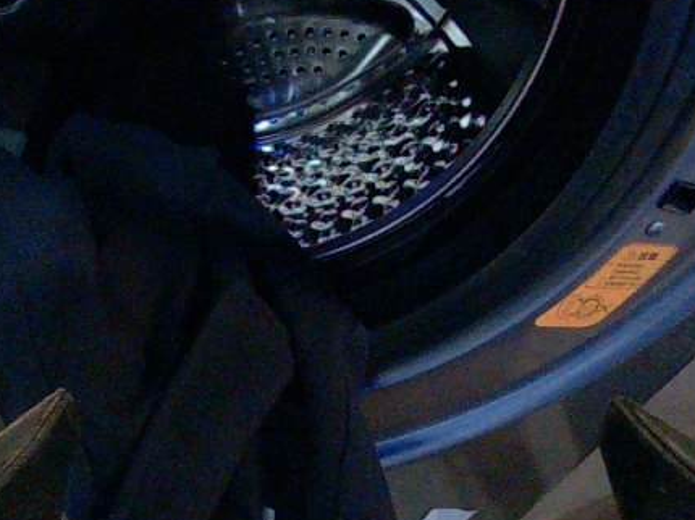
> What distance is the clothes at (x=164, y=385) from the camera at? Use millimetres. Digits only.
284
> The open washing machine at (x=663, y=304) is how far from the camera? Use millimetres. Digits only.
324
> Should the end effector go left or right so it's aligned with the clothes at (x=164, y=385)?
left
> Sideways move to line up with the open washing machine at (x=663, y=304), please. Use millimetres.
right by 187
